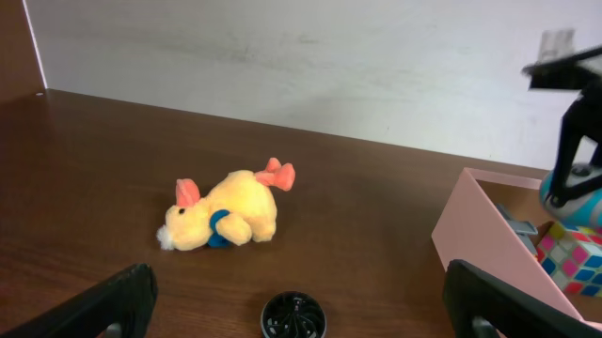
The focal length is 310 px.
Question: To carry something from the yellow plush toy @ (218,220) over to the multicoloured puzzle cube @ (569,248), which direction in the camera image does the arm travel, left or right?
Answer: right

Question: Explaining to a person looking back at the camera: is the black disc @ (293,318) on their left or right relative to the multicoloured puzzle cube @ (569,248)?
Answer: right

